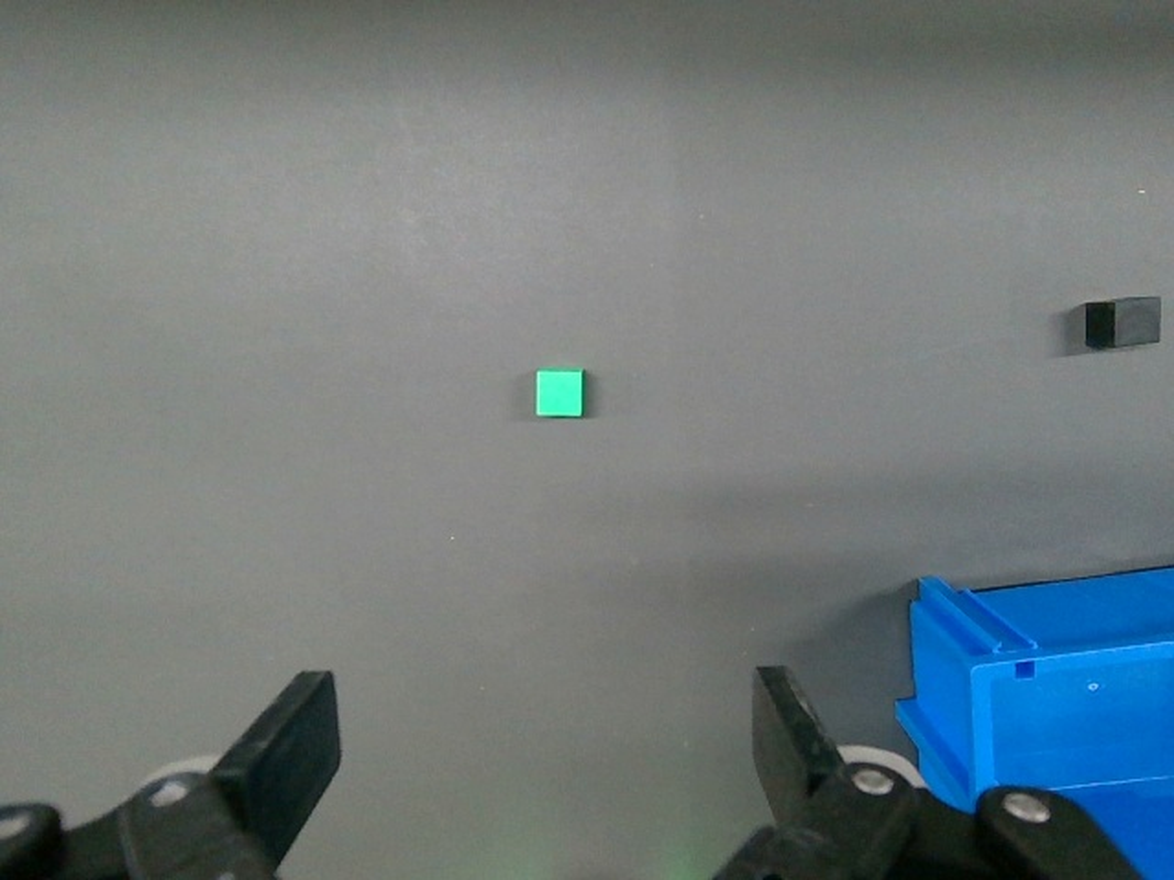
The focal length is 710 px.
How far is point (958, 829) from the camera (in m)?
0.101
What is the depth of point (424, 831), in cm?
67.5
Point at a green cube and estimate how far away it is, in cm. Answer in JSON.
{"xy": [560, 385], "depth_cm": 56.3}
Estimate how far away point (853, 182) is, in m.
0.555
